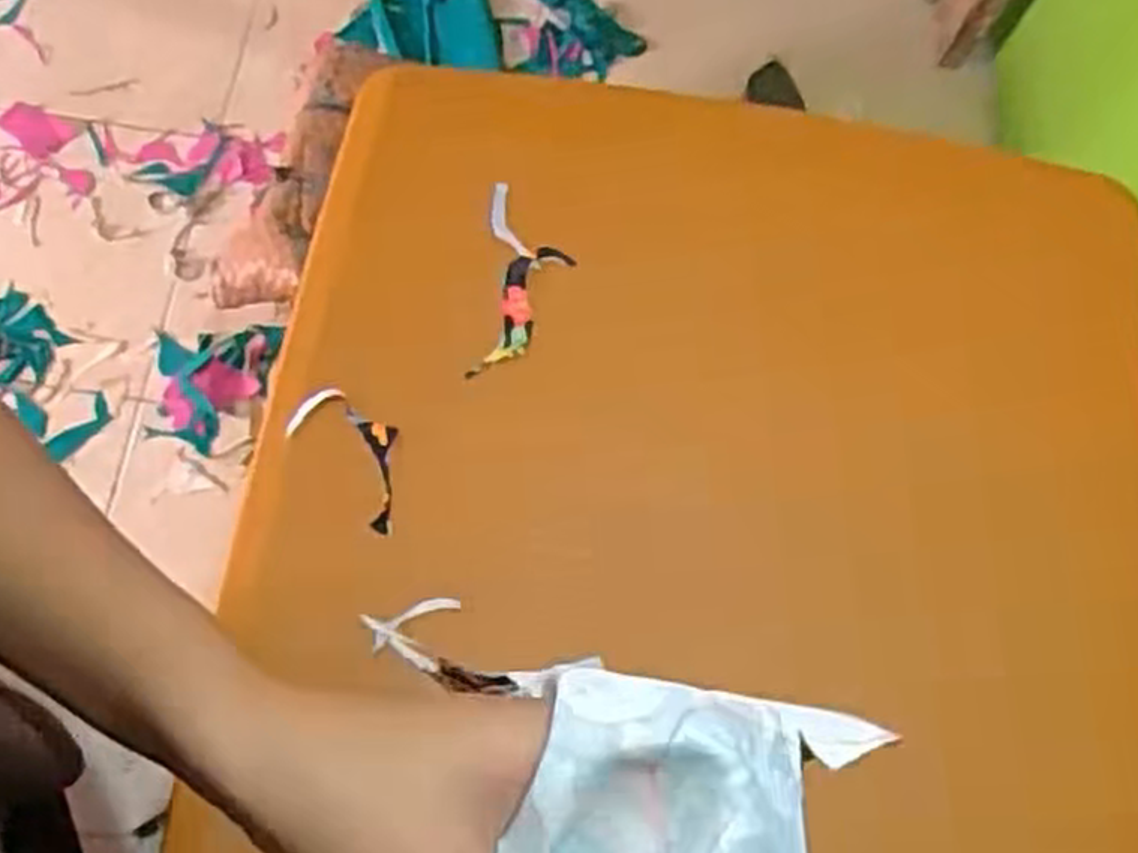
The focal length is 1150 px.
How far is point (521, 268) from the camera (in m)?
0.641
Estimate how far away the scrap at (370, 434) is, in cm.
61.2
